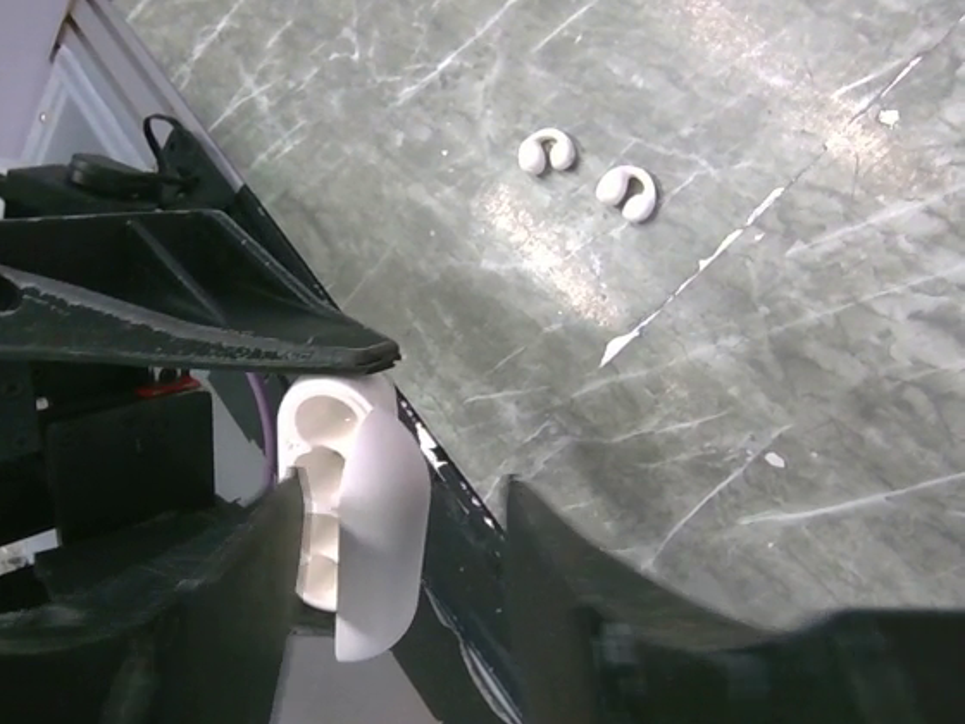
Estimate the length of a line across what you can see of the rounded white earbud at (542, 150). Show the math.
Physical span ≈ 2.8 cm
Opposite edges: (517, 156), (573, 145)
Span in the image = sqrt((573 - 517)^2 + (156 - 145)^2) = 57 px
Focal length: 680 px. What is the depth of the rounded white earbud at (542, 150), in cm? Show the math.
Depth = focal length * physical span / span in the image = 680 * 2.8 / 57 = 33.4 cm
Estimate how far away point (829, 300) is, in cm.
27.8
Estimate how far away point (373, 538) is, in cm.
14.6
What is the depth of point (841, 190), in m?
0.27
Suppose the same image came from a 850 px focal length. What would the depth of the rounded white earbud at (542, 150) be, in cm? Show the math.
Depth = focal length * physical span / span in the image = 850 * 2.8 / 57 = 41.8 cm
